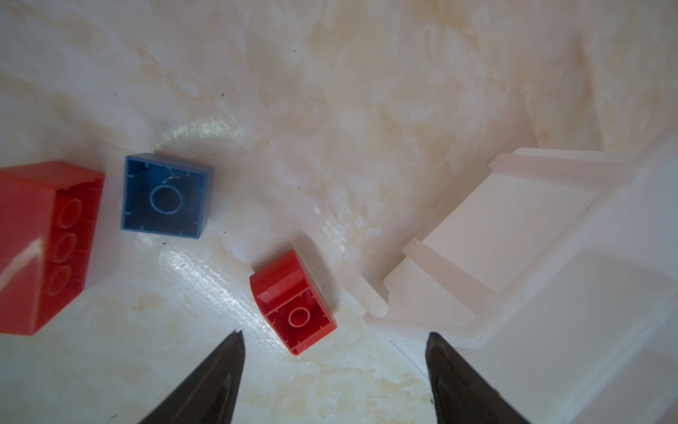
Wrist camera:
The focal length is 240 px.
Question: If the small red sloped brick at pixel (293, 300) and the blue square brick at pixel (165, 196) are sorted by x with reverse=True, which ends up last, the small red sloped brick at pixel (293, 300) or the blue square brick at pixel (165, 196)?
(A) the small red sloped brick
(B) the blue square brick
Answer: (B)

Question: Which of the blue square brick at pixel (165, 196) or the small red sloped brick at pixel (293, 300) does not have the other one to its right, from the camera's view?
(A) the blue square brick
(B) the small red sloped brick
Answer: (B)

